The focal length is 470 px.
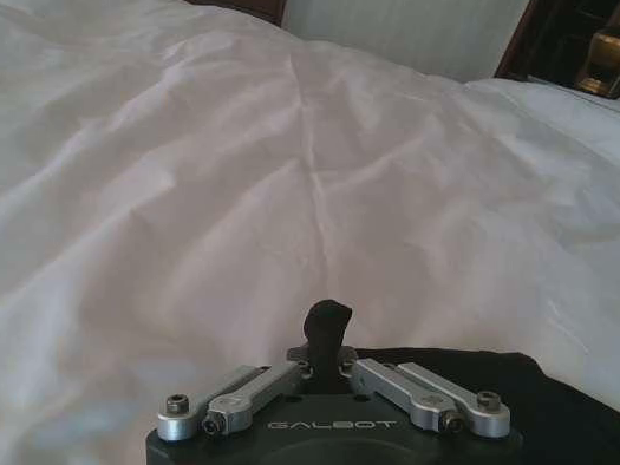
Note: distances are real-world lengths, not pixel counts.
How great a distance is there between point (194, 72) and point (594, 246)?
499mm

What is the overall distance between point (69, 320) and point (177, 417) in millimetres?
100

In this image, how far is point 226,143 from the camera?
17.03 inches

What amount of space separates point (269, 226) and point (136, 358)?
5.84 inches

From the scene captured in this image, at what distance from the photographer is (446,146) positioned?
2.148 feet

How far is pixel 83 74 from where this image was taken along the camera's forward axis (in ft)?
1.632

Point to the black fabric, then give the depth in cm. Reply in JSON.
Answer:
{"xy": [574, 431], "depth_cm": 23.5}

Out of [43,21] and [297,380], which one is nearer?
[297,380]

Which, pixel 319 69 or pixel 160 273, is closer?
pixel 160 273

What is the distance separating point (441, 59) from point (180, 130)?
3.194m

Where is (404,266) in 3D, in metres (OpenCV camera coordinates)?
(0.068, 0.025, 0.341)

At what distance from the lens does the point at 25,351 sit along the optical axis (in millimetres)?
183

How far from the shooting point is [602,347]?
328 mm

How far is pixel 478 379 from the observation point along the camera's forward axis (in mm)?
251

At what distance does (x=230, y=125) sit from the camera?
478mm

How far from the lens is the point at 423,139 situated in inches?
25.74

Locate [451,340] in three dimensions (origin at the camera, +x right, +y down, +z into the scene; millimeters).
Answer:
(86, 66, 283)

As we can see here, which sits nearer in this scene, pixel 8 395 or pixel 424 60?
pixel 8 395
